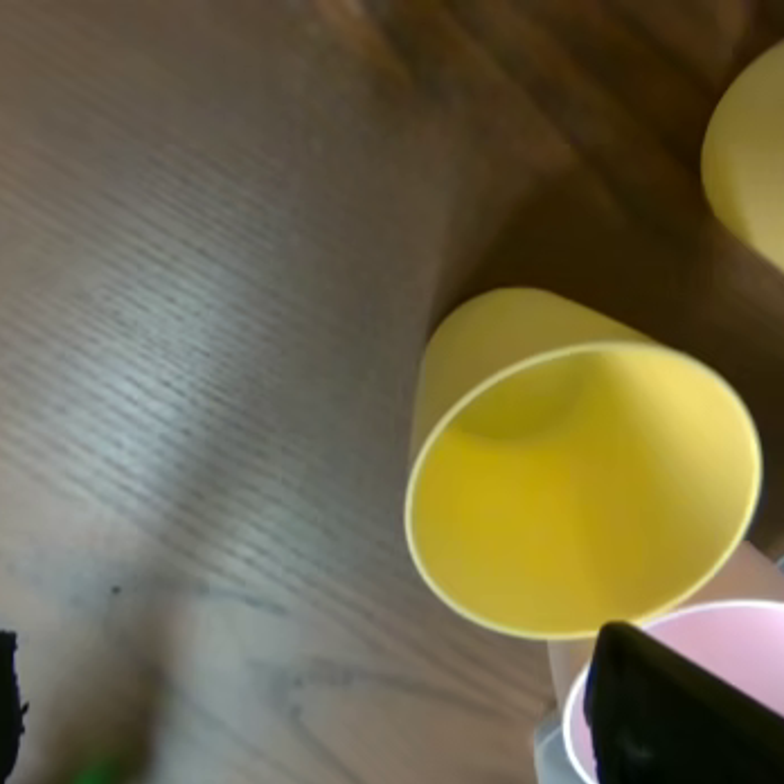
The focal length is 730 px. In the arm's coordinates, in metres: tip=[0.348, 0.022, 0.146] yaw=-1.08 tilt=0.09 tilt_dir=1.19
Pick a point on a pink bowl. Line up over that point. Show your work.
Pink bowl: pixel (769, 645)
Spot straight below the gripper: (313, 331)
Error right in the image ≈ 0.118 m
Error up in the image ≈ -0.055 m
Image right, in the arm's axes = (cos(yaw), sin(yaw)) = (cos(-1.08), sin(-1.08)) = (0.471, -0.882)
Image up, in the arm's axes = (-sin(yaw), cos(yaw)) = (0.882, 0.471)
Move = error right × image right + error up × image up = 0.118 × (0.471, -0.882) + (-0.055) × (0.882, 0.471) = (0.007, -0.130) m
New position = tip + move = (0.348, 0.022) + (0.007, -0.130) = (0.355, -0.108) m
Distance to move = √(0.007² + (-0.130)²) = 0.130 m
Lined up already (within 0.02 m)? 0.130 ≥ 0.02, so no
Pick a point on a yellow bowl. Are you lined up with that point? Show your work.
Yellow bowl: pixel (584, 483)
Spot straight below the gripper: (313, 331)
Error right in the image ≈ 0.081 m
Error up in the image ≈ -0.032 m
Image right, in the arm's axes = (cos(yaw), sin(yaw)) = (cos(-1.08), sin(-1.08)) = (0.471, -0.882)
Image up, in the arm's axes = (-sin(yaw), cos(yaw)) = (0.882, 0.471)
Move = error right × image right + error up × image up = 0.081 × (0.471, -0.882) + (-0.032) × (0.882, 0.471) = (0.010, -0.087) m
New position = tip + move = (0.348, 0.022) + (0.010, -0.087) = (0.358, -0.065) m
Distance to move = √(0.010² + (-0.087)²) = 0.088 m
Lined up (within 0.02 m)? 0.088 ≥ 0.02, so no
